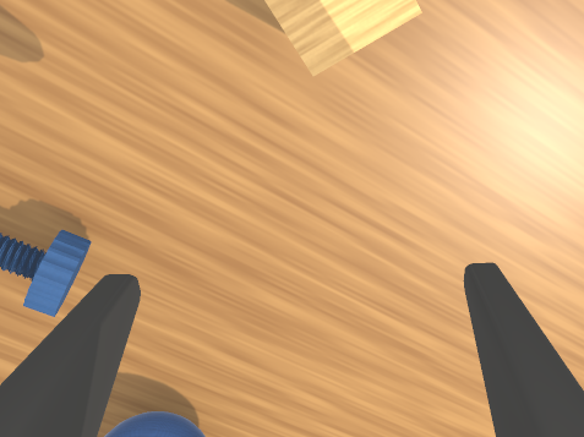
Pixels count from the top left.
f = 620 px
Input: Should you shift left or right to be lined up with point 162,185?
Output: left
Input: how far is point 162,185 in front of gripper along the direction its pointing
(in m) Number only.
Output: 0.063
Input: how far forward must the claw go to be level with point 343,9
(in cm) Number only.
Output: 3.7
